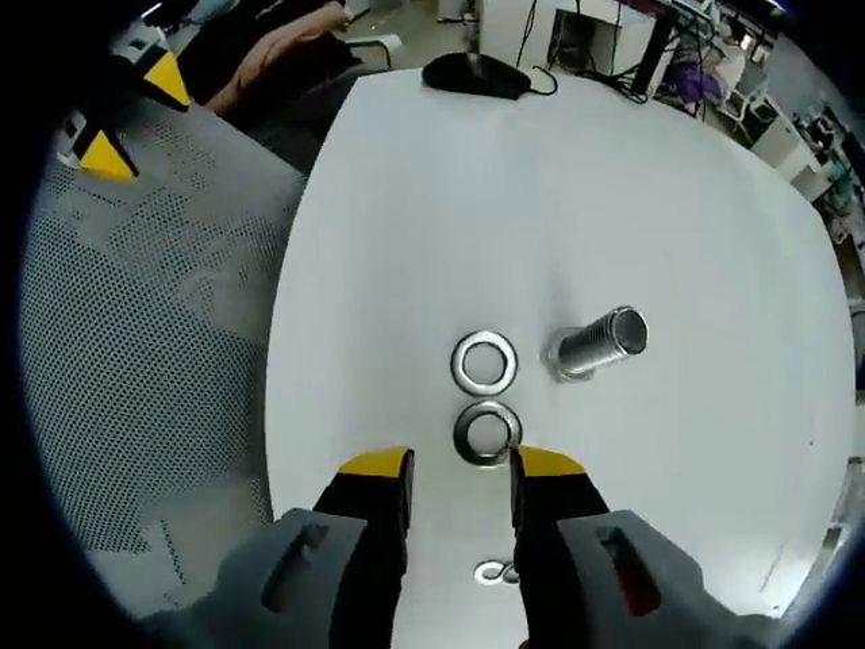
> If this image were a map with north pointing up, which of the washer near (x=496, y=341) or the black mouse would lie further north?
The black mouse
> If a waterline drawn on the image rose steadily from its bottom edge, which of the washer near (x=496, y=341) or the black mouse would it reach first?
The washer
